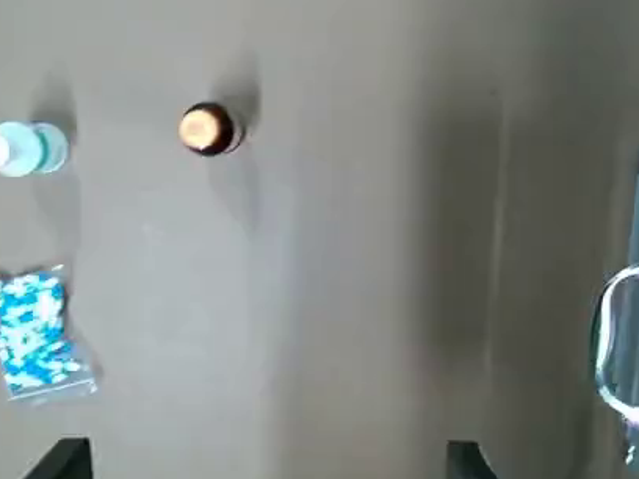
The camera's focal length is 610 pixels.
1. What's the distance from my viewpoint to the spot at column 343, row 162?
57.2 centimetres.
2. In this image, is the spot at column 442, row 14 over 100 centimetres away from the camera? True or false?
false
3. What distance separates the spot at column 465, row 69 from the camera?
Looks like 55.7 centimetres.
4. Is the spot at column 475, row 327 nearer than 100 centimetres to the camera or not? True or false?
true
